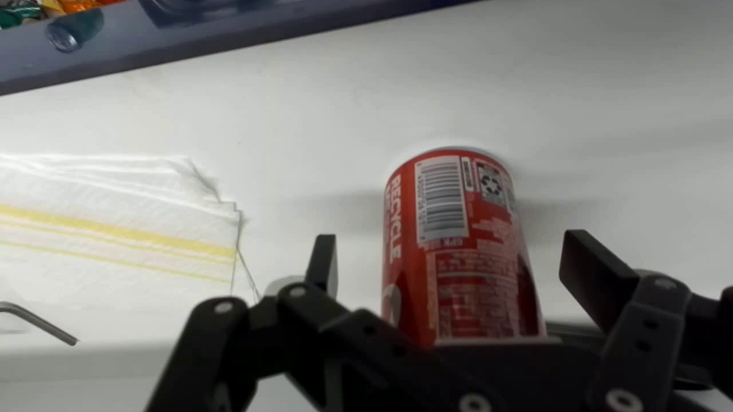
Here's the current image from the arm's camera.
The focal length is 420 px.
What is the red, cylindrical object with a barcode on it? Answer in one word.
Can
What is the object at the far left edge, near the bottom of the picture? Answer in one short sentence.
It is a bent metal rod that looks like a hex key.
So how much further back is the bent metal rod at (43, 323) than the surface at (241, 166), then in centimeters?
About 14.3 cm
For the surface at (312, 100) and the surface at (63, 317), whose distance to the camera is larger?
The surface at (63, 317)
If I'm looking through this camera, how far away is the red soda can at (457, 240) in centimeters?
About 14.3 cm
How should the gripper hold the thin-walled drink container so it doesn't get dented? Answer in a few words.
Gently, around its sides
